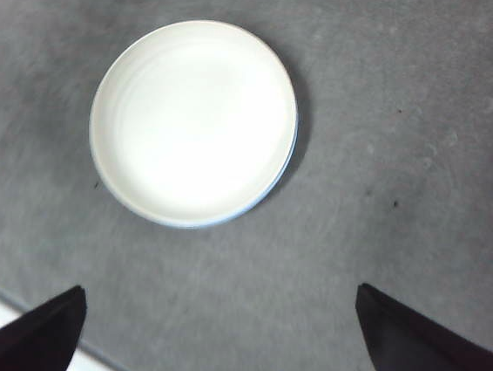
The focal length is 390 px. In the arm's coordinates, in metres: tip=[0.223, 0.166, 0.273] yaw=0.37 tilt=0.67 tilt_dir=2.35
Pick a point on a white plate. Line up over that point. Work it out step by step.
White plate: at (193, 121)
Where the gripper would land: (302, 299)
Gap right in the image ≈ -0.100 m
Gap up in the image ≈ 0.172 m
Image right, in the arm's axes = (cos(yaw), sin(yaw)) = (cos(0.37), sin(0.37)) = (0.932, 0.362)
Image up, in the arm's axes = (-sin(yaw), cos(yaw)) = (-0.362, 0.932)
Move = gap right × image right + gap up × image up = -0.100 × (0.932, 0.362) + 0.172 × (-0.362, 0.932) = (-0.155, 0.124) m
New position = tip + move = (0.223, 0.166) + (-0.155, 0.124) = (0.068, 0.290) m
Distance to move = √((-0.155)² + 0.124²) = 0.198 m
Lined up to begin with (within 0.02 m)? 0.198 ≥ 0.02, so no
